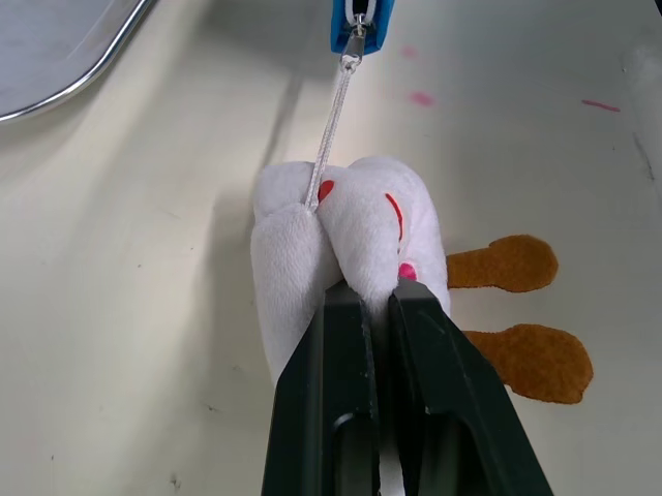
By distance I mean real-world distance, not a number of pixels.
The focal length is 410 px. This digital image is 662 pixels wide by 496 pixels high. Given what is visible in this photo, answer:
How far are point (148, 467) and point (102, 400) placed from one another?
0.023 metres

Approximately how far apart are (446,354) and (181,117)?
138 millimetres

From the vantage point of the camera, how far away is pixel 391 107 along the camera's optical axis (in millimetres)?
167

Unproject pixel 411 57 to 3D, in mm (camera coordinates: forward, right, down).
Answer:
(180, 35, -84)

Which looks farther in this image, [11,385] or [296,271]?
[11,385]

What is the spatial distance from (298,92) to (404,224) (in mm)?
97

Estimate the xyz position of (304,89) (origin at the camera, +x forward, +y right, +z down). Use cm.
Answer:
(16.9, -1.1, -6.5)

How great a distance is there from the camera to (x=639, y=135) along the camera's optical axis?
17.1cm

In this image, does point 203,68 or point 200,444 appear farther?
point 203,68

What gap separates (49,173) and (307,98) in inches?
3.94

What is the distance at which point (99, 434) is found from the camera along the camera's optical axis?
0.109 m

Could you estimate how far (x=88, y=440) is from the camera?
0.108 metres

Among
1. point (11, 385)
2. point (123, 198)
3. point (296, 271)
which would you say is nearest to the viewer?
point (296, 271)

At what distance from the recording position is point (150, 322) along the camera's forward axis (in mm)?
123

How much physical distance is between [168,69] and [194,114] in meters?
0.027

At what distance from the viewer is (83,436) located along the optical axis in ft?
0.355

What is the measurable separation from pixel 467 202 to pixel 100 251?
127mm

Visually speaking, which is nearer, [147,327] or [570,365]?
[570,365]

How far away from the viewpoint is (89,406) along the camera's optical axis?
112mm

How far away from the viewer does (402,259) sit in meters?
0.097

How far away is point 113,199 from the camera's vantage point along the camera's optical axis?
140 millimetres

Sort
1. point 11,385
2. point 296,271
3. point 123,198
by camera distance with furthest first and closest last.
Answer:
1. point 123,198
2. point 11,385
3. point 296,271

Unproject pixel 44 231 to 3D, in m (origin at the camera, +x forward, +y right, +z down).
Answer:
(0.133, -0.095, -0.005)
